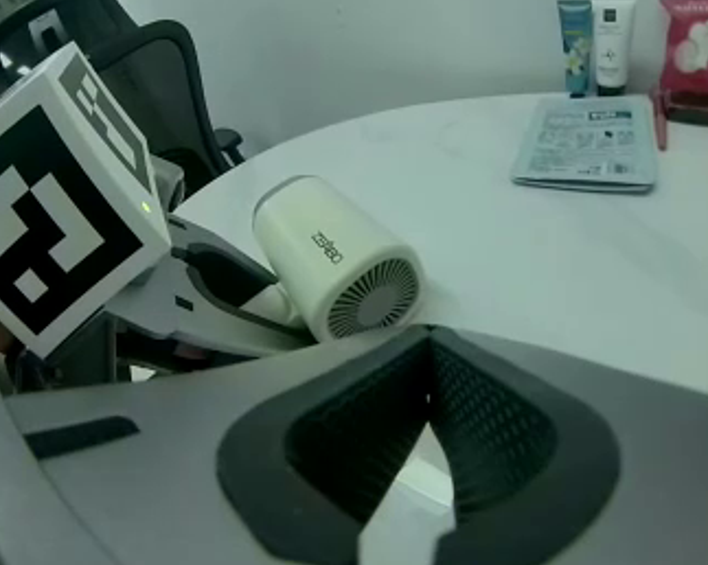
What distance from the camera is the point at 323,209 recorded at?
19.0 cm

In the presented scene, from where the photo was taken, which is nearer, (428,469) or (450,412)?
(450,412)

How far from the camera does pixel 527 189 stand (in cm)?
23.0

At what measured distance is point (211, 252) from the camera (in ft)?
0.638

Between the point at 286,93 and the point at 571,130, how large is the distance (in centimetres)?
68.3

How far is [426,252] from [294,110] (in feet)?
2.180

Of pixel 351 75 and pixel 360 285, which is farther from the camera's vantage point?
pixel 351 75

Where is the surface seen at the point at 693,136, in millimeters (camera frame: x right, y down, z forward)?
(293, -103, 175)

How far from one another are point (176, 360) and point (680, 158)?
1.159ft

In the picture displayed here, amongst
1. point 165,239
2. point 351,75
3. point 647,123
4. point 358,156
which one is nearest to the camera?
point 165,239

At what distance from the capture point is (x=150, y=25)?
0.511 m

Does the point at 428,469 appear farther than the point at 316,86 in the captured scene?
No

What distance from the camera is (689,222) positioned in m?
0.150

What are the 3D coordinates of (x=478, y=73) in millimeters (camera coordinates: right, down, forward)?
(159, -269, 352)

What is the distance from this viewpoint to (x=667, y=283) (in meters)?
0.144

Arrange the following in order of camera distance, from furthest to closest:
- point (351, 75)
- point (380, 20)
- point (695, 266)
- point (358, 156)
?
point (351, 75), point (380, 20), point (358, 156), point (695, 266)

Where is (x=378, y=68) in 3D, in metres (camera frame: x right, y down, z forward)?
(0.028, -0.346, 0.468)

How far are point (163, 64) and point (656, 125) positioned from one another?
86.2 centimetres

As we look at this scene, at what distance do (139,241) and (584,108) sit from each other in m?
0.357

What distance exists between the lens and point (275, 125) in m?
0.864

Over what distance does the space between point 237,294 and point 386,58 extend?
437mm

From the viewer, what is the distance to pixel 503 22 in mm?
278

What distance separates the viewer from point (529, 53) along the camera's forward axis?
11.22 inches
